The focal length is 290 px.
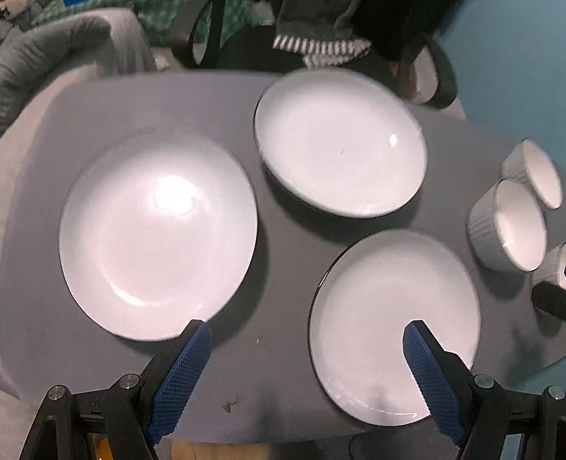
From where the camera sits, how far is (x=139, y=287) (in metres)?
0.209

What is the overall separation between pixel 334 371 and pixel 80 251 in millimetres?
242

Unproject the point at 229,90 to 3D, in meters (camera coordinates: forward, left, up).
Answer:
(0.281, 0.061, 0.153)

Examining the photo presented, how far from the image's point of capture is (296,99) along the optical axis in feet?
0.855

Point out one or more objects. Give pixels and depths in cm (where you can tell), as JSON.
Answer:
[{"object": "grey tabletop", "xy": [290, 377], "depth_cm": 20.4}, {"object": "teal wall", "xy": [561, 64]}]

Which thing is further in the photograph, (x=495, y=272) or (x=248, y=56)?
(x=248, y=56)

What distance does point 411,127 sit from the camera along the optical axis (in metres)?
0.254

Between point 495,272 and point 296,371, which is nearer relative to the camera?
point 296,371

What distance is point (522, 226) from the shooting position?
24.6 centimetres

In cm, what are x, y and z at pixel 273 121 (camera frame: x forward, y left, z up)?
(25.1, 1.0, 10.1)

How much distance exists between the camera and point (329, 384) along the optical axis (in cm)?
19.7

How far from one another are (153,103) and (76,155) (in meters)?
0.101

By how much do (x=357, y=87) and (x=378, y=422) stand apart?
12.45 inches

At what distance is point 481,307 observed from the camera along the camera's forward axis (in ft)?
0.786

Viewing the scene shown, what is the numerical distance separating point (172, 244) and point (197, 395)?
12.5 centimetres

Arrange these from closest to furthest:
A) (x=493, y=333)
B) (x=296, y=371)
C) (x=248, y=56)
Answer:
(x=296, y=371)
(x=493, y=333)
(x=248, y=56)

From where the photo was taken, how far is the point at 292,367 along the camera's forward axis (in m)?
0.207

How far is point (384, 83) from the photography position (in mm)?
607
